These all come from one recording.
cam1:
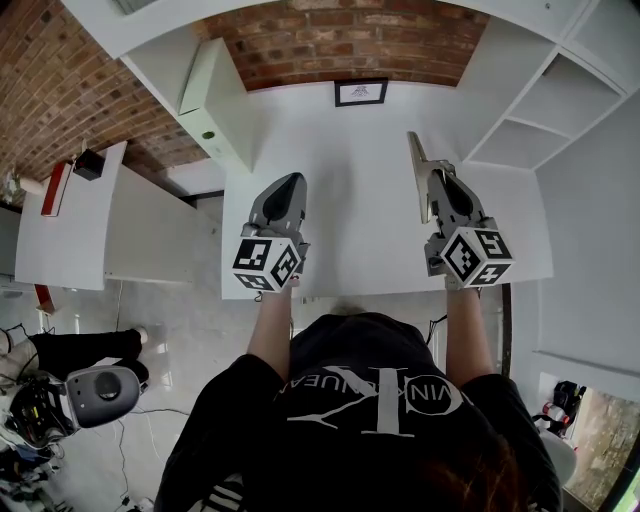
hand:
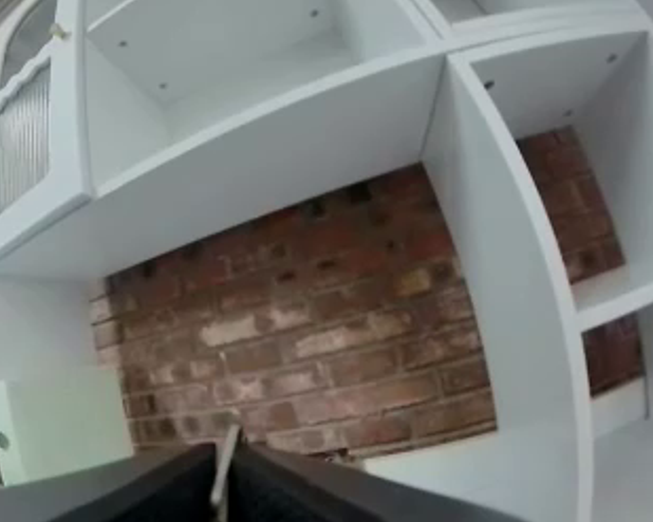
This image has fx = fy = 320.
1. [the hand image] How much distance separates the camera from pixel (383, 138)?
41.6 centimetres
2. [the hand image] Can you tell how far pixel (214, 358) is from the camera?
57.7 centimetres
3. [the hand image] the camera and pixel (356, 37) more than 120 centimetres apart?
No
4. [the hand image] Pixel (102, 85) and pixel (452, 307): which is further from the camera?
Pixel (452, 307)
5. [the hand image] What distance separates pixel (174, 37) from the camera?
45.6 centimetres
